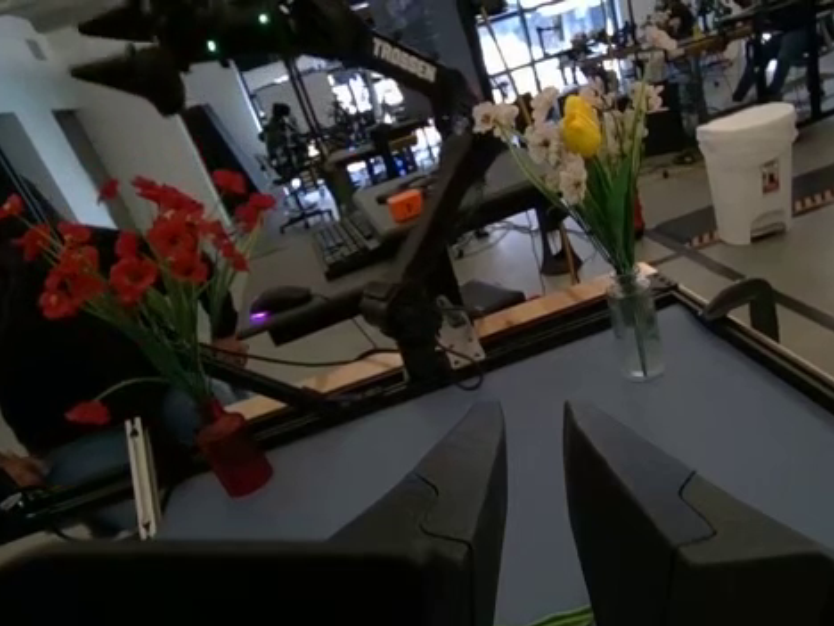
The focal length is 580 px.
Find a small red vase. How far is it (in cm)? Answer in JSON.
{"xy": [237, 461], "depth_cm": 69.3}
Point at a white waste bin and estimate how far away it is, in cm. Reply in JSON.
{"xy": [745, 140], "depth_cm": 276.9}
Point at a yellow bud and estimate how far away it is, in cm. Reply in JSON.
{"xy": [578, 125], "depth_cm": 51.6}
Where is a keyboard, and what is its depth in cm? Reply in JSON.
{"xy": [348, 241], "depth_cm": 125.5}
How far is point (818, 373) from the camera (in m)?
0.582
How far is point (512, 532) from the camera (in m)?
0.531
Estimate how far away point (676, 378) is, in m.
0.671
